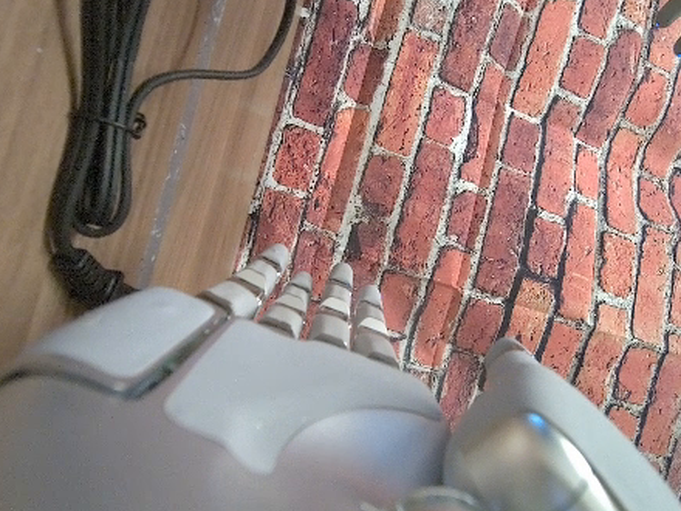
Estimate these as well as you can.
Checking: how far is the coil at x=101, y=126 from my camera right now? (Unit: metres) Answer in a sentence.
The camera is 0.14 m from the coil at x=101, y=126.
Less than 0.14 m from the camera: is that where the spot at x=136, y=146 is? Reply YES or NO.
NO
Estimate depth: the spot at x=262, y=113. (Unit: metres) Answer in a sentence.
The depth is 0.45 m.
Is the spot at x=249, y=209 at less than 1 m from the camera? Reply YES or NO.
YES
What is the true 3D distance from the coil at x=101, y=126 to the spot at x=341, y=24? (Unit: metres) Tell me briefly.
About 0.49 m, straight-line.
